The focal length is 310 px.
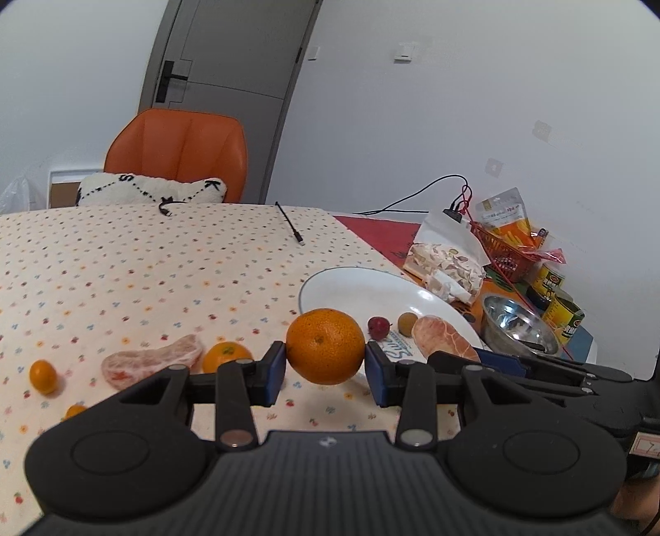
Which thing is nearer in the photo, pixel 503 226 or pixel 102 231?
pixel 102 231

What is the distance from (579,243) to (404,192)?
0.66m

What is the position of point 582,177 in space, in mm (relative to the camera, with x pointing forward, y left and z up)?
(583, -689, 265)

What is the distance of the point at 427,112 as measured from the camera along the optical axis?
970 millimetres

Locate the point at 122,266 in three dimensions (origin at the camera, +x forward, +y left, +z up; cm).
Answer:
(30.7, 24.4, 1.0)

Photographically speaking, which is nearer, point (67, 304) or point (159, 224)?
point (67, 304)

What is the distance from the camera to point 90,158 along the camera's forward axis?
1.19 m

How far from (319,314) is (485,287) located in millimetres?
562

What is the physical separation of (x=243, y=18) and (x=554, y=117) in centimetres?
159.8

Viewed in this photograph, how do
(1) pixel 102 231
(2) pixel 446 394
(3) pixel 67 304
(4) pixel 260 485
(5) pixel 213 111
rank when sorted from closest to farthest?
(4) pixel 260 485 → (2) pixel 446 394 → (3) pixel 67 304 → (1) pixel 102 231 → (5) pixel 213 111

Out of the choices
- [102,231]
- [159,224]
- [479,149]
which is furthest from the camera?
[479,149]

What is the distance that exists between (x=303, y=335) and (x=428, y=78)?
1.17 m

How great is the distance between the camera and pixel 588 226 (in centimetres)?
59.1

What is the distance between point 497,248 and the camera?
0.71 metres

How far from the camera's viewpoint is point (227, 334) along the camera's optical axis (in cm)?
27.4

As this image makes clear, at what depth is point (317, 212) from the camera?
681 mm

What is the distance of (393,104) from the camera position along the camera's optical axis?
1.09m

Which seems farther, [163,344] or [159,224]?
[159,224]

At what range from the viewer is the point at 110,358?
18.8 cm

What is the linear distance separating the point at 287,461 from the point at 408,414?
0.03 m

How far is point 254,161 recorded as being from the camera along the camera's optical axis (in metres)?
1.79

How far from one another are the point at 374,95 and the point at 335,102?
0.27 metres

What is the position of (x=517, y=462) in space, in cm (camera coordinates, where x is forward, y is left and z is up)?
(4.5, -3.8, -3.8)
